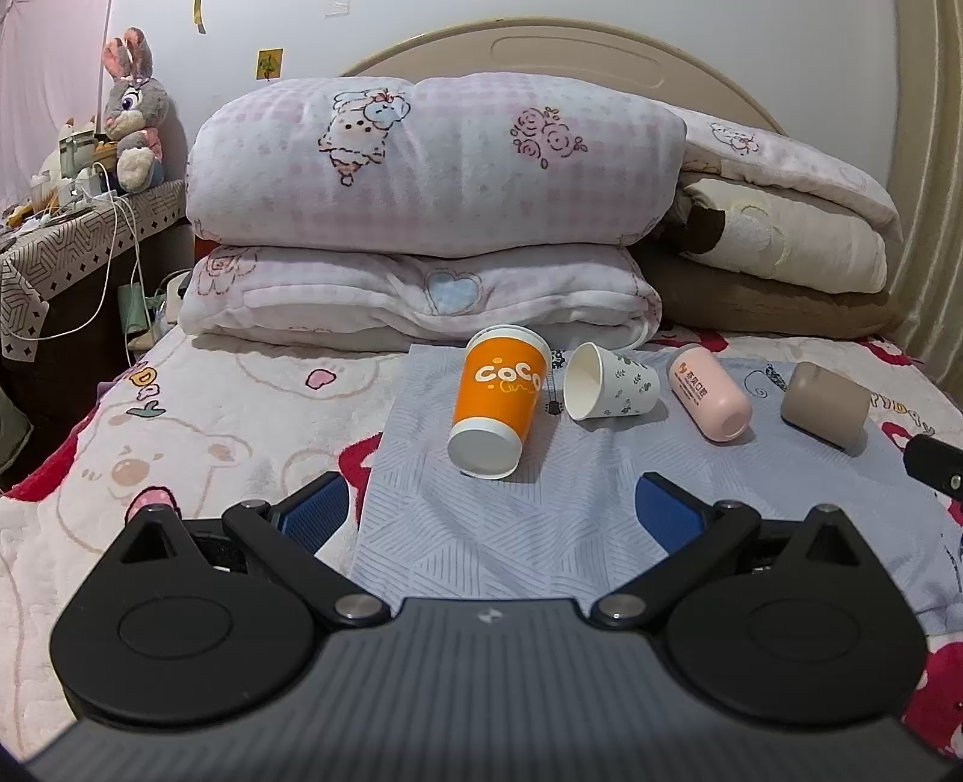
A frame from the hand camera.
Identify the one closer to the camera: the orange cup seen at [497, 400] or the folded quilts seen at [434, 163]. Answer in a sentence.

Looking at the orange cup seen at [497, 400] and the folded quilts seen at [434, 163], the camera sits closer to the orange cup.

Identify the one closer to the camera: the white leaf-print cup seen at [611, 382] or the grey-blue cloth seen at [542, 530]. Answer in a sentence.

Looking at the white leaf-print cup seen at [611, 382] and the grey-blue cloth seen at [542, 530], the camera sits closer to the grey-blue cloth.

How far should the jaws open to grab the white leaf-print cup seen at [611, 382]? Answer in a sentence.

The real width of the white leaf-print cup seen at [611, 382] is roughly 6.5 centimeters.

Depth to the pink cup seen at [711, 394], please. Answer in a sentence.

The pink cup seen at [711, 394] appears at a camera distance of 40.6 centimeters.

